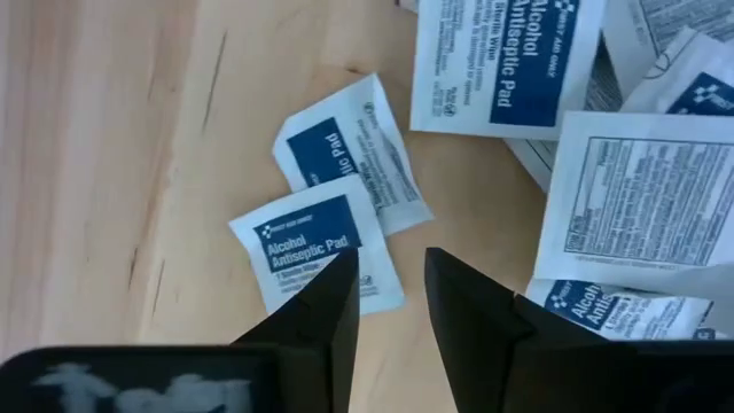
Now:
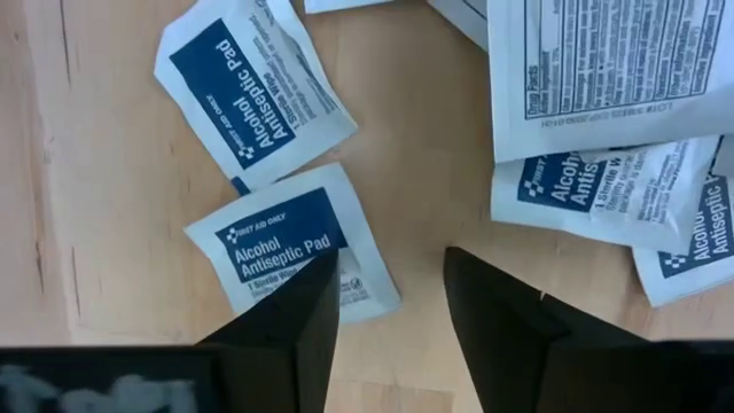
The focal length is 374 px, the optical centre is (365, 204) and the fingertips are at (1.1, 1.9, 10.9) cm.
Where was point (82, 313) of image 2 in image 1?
[154, 315]
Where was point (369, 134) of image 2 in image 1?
[440, 224]
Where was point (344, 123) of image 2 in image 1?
[421, 211]
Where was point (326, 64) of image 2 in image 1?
[414, 166]
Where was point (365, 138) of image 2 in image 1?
[435, 226]
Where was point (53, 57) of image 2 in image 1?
[195, 114]
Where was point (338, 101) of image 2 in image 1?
[420, 194]
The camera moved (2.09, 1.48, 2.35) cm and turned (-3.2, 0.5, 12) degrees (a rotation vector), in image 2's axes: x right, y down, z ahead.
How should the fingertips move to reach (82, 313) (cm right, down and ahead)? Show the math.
Match in image 1: (154, 315)
Lens distortion: small
Without the rotation = (154, 315) rotated by (3.2, -0.5, -12) degrees = (179, 334)
Disparity in x = 179 - 82 = 97 px
Pixels from centre = 179 - 365 = -186 px
Depth = (focal length * move right - pixels from centre * move ahead) / disparity = (374 * 2.09 - (-186) * 2.35) / 97 = (781.66 - (-437.1)) / 97 = 1218.76 / 97 = 12.6 cm
Right of the camera: about -9.7 cm
Down from the camera: about 3.8 cm
From the fingertips = (right, down, depth) - fingertips = (-9.7, 3.8, 12.6) - (1.1, 1.9, 10.9) = (-10.8, 1.9, 1.7) cm
If I closed now, would that point be between the fingertips? no
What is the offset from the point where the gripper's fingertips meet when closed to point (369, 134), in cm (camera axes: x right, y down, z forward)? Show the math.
Match in image 1: (440, 224)
Lens distortion: small
Without the rotation = (440, 224) rotated by (3.2, -0.5, -12) degrees = (437, 188)
Disparity in x = 437 - 369 = 68 px
Pixels from centre = 437 - 365 = 72 px
Depth = (focal length * move right - pixels from centre * move ahead) / disparity = (374 * 2.09 - 72 * 2.35) / 68 = (781.66 - 169.2) / 68 = 612.46 / 68 = 9.0 cm
Right of the camera = (x - centre x) * depth / focal length = (369 - 365) * 9.0 / 374 = 0.1 cm
Down from the camera = (y - centre y) * depth / focal length = (134 - 204) * 9.0 / 374 = -1.7 cm
From the fingertips = (right, down, depth) - fingertips = (0.1, -1.7, 9.0) - (1.1, 1.9, 10.9) = (-1.0, -3.6, -1.9) cm
If I closed now, would that point be between the fingertips? no
